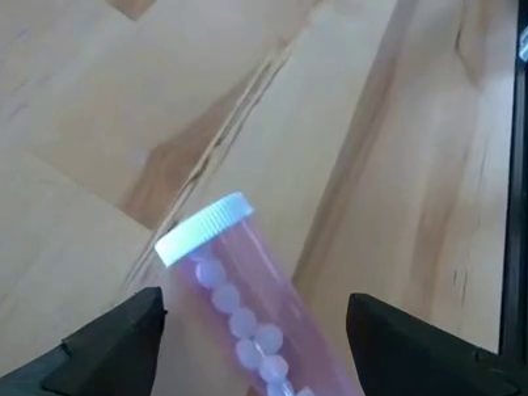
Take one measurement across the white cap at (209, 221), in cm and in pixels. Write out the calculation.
Actual size ≈ 2.5 cm
Endpoints: (159, 255), (245, 199)
Apparent size = √((245 − 159)² + (255 − 199)²) = 103 px
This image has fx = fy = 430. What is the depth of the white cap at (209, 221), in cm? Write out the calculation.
Depth = focal length × actual size / apparent size = 430 × 2.5 / 103 = 10.4 cm
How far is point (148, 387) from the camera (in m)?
0.094
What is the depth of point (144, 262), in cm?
11.4
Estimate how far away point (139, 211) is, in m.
0.119
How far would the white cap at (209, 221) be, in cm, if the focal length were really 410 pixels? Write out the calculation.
Depth = focal length × actual size / apparent size = 410 × 2.5 / 103 = 10.0 cm
